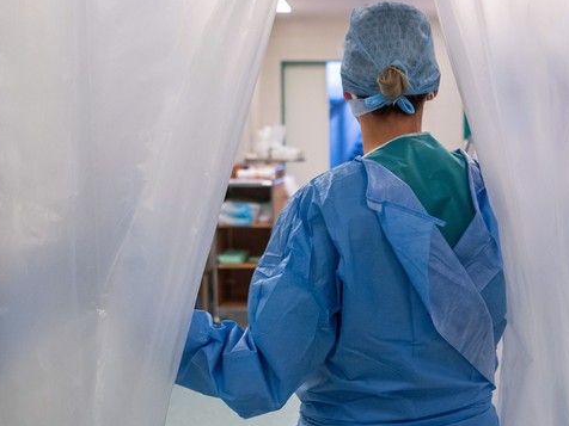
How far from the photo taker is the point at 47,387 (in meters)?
1.12

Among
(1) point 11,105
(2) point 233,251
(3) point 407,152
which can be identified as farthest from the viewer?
(2) point 233,251

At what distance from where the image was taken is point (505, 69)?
1.19 m

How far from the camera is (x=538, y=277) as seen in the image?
1.19m

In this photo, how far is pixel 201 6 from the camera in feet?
3.76

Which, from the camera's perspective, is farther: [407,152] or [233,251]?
[233,251]

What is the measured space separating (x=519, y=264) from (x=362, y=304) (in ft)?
0.76

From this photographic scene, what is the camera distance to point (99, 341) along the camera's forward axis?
44.6 inches

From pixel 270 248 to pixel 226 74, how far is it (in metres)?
0.27

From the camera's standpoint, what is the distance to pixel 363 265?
1244 mm

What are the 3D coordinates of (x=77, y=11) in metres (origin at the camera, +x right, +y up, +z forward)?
(-0.26, 0.26, 1.10)

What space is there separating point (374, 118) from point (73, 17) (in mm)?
497

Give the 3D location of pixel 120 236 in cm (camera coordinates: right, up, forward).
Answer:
(-22, -3, 113)

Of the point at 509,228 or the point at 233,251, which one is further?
the point at 233,251

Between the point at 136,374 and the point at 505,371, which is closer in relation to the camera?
the point at 136,374

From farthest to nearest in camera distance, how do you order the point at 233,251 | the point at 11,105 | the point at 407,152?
the point at 233,251
the point at 407,152
the point at 11,105

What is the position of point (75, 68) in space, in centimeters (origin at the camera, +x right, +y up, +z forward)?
(-27, 18, 111)

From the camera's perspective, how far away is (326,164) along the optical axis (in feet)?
25.1

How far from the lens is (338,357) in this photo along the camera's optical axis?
1262mm

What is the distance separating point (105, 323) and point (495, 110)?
61 cm

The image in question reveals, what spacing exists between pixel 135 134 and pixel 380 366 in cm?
49

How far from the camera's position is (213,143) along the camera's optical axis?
1.16 meters

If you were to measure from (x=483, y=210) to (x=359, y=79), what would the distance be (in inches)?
11.5
